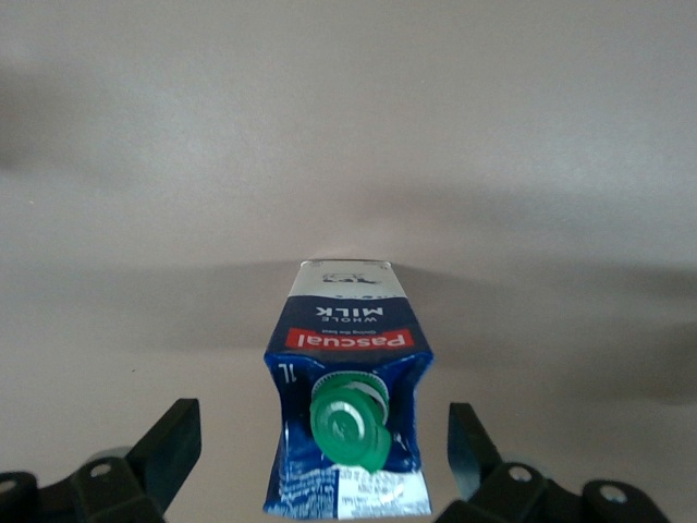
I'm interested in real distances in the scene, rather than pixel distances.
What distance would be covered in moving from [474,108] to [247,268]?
225mm

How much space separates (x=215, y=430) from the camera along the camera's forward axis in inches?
15.25

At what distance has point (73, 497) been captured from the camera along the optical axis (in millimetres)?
96

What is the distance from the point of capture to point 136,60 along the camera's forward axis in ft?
1.036

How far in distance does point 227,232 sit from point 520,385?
0.973 ft

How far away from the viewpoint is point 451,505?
8.7 cm

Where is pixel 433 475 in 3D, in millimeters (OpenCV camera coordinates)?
(80, 204, 408)

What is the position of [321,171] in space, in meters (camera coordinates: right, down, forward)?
(-0.024, -0.076, 0.340)

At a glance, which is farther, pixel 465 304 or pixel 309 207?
pixel 465 304

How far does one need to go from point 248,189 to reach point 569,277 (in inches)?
11.21

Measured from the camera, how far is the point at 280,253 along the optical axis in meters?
0.353

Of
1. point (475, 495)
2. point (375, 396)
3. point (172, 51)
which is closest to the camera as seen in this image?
point (475, 495)

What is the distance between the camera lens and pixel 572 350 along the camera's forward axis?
385mm

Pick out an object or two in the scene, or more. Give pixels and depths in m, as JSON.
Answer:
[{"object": "carton", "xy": [346, 426], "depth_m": 0.153}]

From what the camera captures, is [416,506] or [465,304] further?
[465,304]

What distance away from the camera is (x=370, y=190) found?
345 millimetres

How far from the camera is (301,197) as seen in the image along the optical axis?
0.344 meters

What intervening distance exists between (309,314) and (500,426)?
0.270 metres
